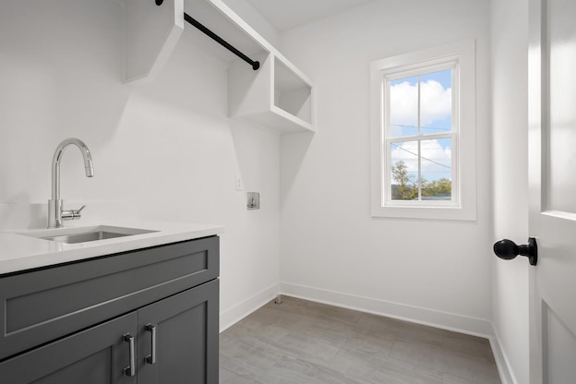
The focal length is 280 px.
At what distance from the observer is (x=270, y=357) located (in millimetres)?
1754

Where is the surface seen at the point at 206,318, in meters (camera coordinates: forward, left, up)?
(1.12, 0.33, -0.51)

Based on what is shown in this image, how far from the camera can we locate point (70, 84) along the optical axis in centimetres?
131

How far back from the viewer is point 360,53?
8.20 ft

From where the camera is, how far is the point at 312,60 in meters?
2.71

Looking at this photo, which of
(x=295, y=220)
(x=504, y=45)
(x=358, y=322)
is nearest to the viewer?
(x=504, y=45)

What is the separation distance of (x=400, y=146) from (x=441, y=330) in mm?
1501

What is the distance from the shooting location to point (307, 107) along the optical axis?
2708mm

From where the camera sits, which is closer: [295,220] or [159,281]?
[159,281]

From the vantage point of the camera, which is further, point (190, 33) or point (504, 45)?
point (190, 33)

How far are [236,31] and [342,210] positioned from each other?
5.39 ft

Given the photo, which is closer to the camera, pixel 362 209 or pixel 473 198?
pixel 473 198

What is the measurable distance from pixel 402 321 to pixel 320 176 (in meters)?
1.40

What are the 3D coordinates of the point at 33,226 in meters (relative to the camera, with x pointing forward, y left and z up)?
(1.14, 1.04, -0.14)

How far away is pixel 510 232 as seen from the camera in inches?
56.0

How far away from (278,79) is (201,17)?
1019 millimetres

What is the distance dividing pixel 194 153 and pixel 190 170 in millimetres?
120

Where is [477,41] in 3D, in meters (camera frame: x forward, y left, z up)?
(2.05, -1.39, 1.11)

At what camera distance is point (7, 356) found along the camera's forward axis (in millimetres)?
612

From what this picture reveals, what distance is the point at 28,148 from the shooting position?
3.82ft

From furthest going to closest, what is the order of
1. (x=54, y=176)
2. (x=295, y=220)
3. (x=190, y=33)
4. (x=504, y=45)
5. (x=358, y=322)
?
1. (x=295, y=220)
2. (x=358, y=322)
3. (x=190, y=33)
4. (x=504, y=45)
5. (x=54, y=176)

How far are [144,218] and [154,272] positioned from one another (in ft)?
2.56

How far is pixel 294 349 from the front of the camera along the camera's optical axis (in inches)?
72.6
